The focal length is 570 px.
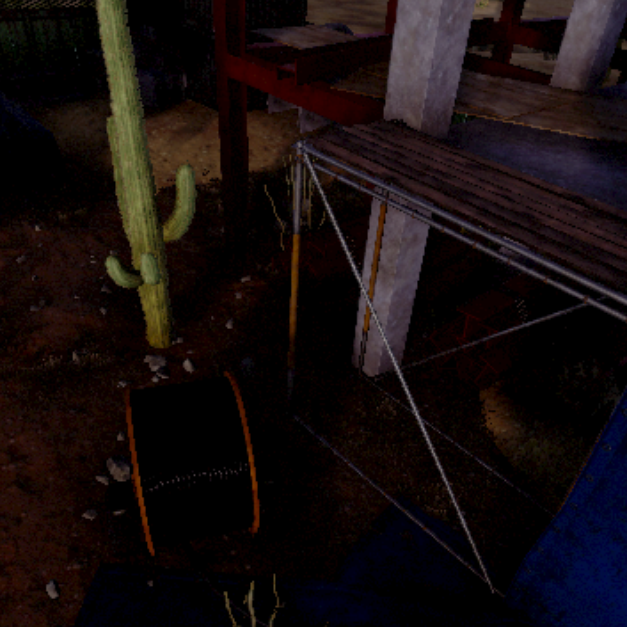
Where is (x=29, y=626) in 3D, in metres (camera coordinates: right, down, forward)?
(-3.00, 3.31, 5.71)

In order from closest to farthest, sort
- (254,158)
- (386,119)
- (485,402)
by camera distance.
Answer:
(386,119) < (485,402) < (254,158)

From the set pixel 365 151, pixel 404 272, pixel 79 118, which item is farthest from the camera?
pixel 79 118

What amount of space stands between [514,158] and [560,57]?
365cm

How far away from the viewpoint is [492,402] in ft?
29.5

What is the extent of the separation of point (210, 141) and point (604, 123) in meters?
11.5

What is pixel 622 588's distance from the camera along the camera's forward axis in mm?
4739

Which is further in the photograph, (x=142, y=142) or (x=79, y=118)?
(x=79, y=118)

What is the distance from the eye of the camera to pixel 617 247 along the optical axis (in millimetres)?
4659

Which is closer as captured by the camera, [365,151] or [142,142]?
[365,151]

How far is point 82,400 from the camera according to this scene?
338 inches

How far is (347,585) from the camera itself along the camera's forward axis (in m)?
6.04

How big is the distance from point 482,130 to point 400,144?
6.85 ft

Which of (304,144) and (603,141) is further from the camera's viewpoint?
(603,141)

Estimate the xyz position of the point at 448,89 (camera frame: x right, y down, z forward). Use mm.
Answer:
(1625, -2610, 7168)

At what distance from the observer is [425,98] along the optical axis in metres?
6.96

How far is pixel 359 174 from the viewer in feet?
18.9

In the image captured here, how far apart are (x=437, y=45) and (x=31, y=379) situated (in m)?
7.27

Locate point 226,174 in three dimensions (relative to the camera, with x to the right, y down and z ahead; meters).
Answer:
(-1.57, -2.44, 10.91)

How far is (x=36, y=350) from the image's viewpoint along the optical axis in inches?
367

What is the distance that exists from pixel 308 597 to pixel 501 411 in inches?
174

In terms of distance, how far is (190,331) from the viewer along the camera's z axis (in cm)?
1010

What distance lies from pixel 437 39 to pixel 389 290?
3182 millimetres
